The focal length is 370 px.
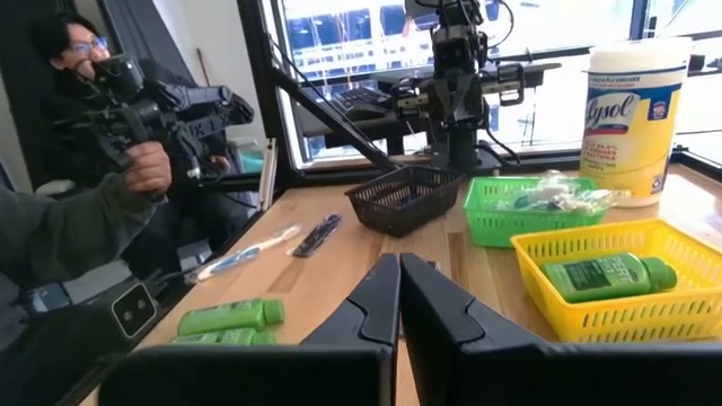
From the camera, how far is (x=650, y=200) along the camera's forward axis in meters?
0.498

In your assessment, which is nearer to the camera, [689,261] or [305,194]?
[689,261]

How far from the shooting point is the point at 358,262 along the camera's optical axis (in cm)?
46.4

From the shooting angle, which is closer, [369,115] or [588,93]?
[588,93]

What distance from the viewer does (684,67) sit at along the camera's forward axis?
1.436ft

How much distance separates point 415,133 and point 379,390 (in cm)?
100.0

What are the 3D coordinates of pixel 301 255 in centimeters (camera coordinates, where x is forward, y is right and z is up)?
(49.8, -9.0, -7.1)

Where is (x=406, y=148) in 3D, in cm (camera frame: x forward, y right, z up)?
(101.8, 10.6, 15.2)

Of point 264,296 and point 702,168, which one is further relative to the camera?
point 702,168

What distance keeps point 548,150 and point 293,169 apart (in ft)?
1.658

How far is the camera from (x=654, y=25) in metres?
2.810

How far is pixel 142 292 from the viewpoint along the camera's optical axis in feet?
1.247

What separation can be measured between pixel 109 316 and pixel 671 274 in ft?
1.669

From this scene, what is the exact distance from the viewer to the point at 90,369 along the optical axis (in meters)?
0.342

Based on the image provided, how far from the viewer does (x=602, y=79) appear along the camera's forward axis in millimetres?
471

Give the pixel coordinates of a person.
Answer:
(78, 193)

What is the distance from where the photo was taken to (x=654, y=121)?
454mm

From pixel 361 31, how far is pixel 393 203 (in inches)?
111.23
